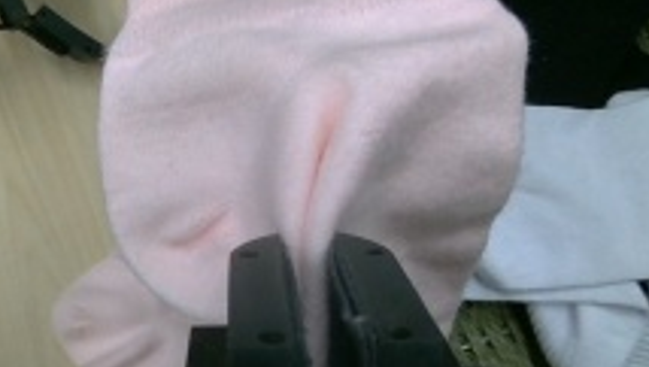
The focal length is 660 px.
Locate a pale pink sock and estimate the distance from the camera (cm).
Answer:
(319, 116), 11.5 cm

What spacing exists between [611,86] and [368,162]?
0.241 meters

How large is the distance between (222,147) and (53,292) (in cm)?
22.0

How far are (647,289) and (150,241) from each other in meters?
0.229

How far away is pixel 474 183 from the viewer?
138mm

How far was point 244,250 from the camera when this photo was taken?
0.105 metres

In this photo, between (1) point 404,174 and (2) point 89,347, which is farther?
(2) point 89,347

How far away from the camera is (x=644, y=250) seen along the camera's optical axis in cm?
28.2

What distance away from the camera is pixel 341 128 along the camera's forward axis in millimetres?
115

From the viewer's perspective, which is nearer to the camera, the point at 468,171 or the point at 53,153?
the point at 468,171

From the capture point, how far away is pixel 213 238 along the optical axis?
5.48 inches

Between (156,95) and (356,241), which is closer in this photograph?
(356,241)

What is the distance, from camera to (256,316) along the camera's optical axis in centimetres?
8.2

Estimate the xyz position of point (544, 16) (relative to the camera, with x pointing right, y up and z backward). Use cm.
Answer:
(10.2, 7.7, -33.3)

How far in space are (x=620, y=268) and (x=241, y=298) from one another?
23.3cm

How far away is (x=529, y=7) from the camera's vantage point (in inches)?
13.26

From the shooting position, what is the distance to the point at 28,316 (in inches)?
12.14

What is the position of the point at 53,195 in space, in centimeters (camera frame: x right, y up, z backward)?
(-14.0, -0.6, -32.8)
